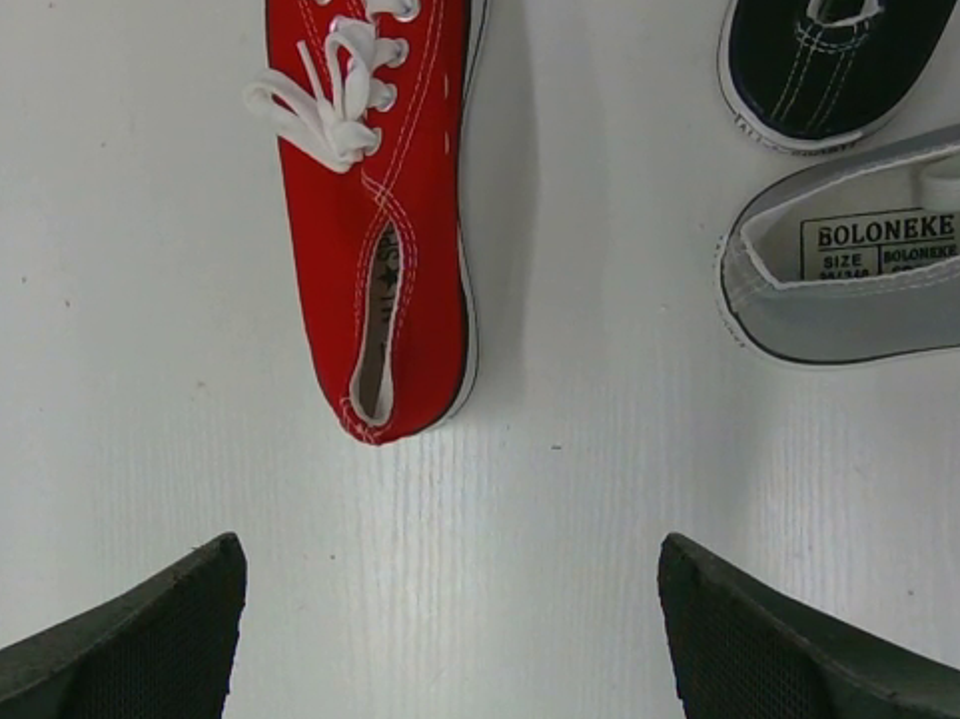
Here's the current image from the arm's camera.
Across the image, toward the black sneaker at (827, 40), which way does the red shoe at (374, 40) need to go? Left or right? -> Right.
To place the red shoe at (374, 40) at the grey sneaker at (823, 258), would a person move it down or up in the picture? -> Down.
Horizontally in the photo, is the path from the red shoe at (374, 40) to the grey sneaker at (823, 258) to the right or to the left? -> Right.
Does forward motion of 20 cm put the gripper's fingertips on the far side of the point level with the black sneaker at (827, 40)? (yes/no) -> Yes.
Which direction in the image, down or up, should the black sneaker at (827, 40) be moved toward the grey sneaker at (823, 258)? -> Down.
do the fingertips overshoot the red shoe at (374, 40) when the gripper goes 11 cm forward? (yes/no) -> No.
